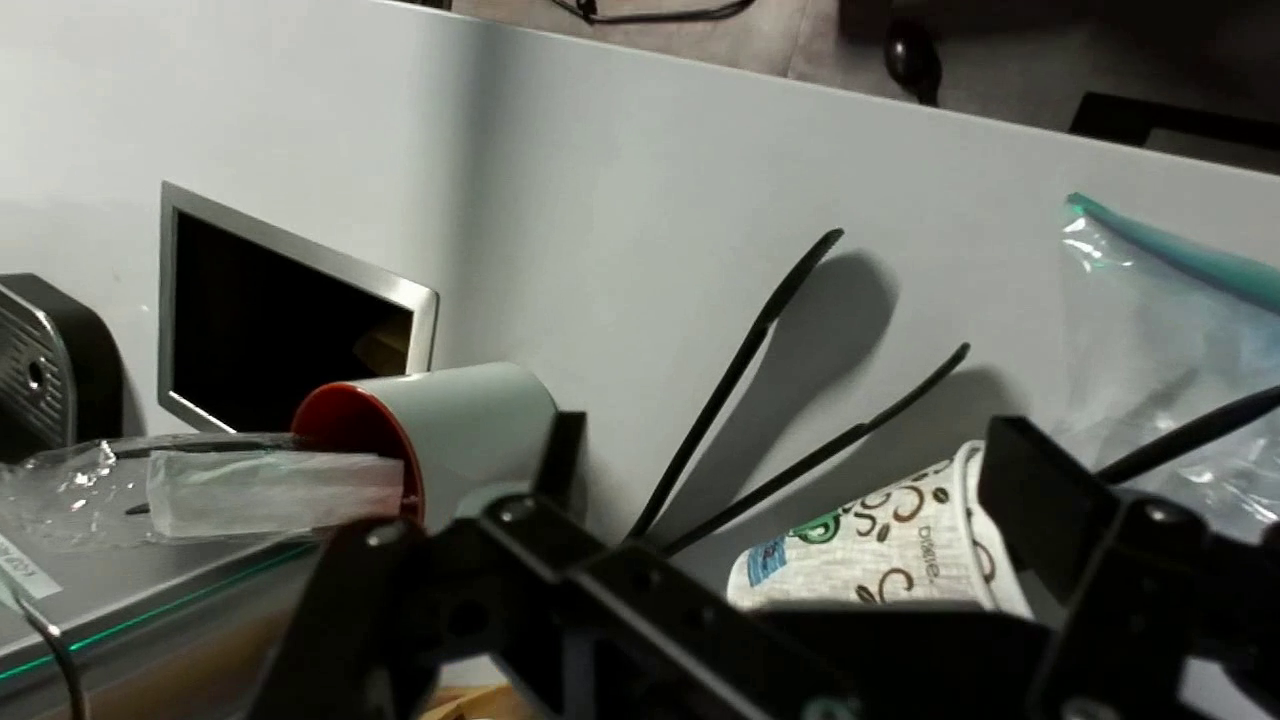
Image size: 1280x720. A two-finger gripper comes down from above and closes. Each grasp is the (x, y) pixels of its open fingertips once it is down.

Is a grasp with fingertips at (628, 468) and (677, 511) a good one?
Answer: No

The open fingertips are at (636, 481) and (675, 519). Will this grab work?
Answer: No

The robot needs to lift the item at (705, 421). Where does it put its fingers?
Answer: [[708, 367], [754, 403]]

